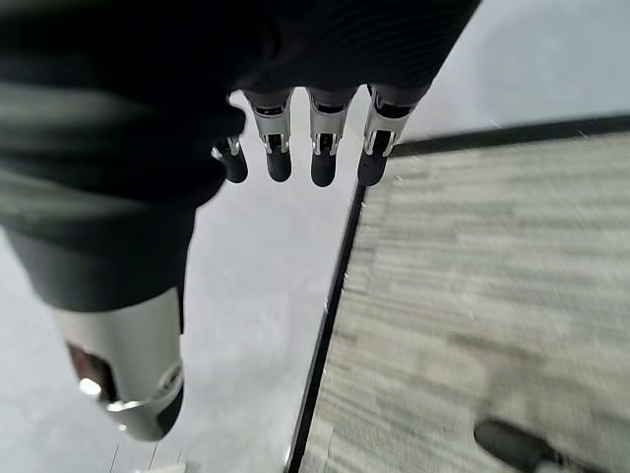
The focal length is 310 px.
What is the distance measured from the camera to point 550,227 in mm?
618

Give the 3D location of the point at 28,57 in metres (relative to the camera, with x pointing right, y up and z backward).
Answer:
(-0.037, 0.026, -0.042)

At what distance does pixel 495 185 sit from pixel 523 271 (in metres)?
0.203

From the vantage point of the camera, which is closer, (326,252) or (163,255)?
(163,255)

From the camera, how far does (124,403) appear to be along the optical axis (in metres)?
0.073

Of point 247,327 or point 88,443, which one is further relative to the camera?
point 247,327

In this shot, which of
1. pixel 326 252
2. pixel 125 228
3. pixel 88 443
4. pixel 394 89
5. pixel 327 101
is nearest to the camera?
pixel 125 228

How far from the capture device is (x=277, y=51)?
6.6 centimetres

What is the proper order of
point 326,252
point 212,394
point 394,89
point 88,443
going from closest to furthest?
point 394,89, point 88,443, point 212,394, point 326,252

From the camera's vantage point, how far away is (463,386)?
0.615 metres

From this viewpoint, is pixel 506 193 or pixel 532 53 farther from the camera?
pixel 506 193

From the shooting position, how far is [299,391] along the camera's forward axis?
0.723 metres

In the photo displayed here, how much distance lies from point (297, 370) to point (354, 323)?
0.184 metres

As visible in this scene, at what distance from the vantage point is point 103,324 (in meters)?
0.065

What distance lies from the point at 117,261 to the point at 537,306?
723mm

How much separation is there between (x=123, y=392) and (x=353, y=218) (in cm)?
75.3

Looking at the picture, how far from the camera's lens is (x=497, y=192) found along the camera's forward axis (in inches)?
27.23

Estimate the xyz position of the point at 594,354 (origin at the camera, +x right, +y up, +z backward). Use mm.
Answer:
(497, -175, -522)

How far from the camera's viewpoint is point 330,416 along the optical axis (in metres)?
0.746

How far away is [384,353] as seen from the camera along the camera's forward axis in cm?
72.3

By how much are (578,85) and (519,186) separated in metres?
0.214

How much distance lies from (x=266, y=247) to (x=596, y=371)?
60.4cm

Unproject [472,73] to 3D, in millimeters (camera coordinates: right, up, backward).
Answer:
(302, 312, -548)
